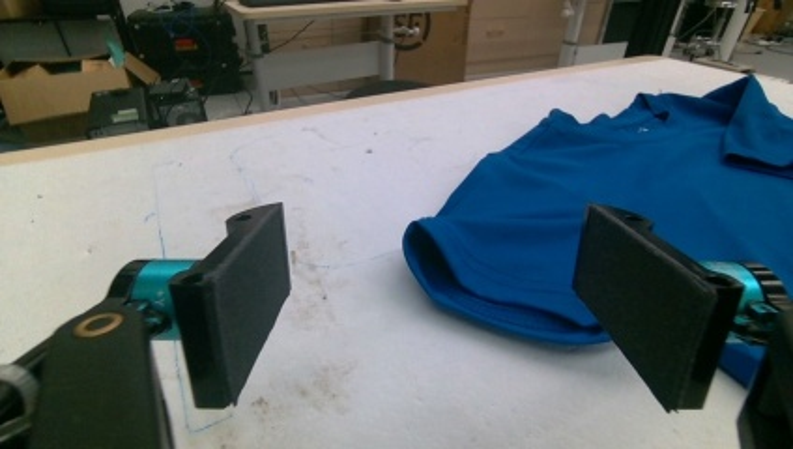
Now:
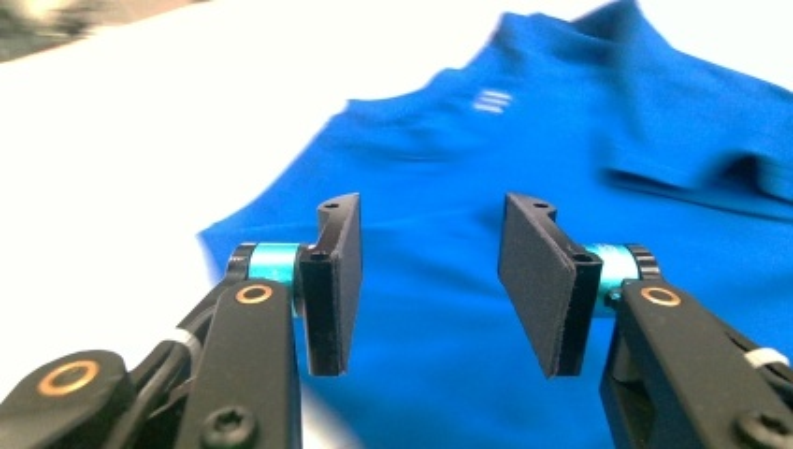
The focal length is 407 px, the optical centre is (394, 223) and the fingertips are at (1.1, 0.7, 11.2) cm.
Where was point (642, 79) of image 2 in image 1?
[754, 117]
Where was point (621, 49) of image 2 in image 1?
[740, 104]
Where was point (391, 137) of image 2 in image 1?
[574, 139]
